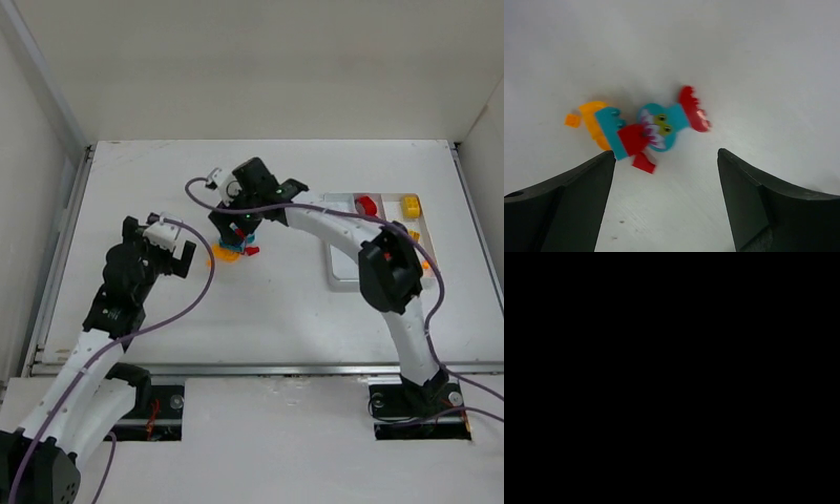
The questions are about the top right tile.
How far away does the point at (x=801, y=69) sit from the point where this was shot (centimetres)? 27.9
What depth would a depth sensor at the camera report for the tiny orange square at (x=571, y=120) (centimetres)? 28.2
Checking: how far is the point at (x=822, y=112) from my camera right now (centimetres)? 28.2
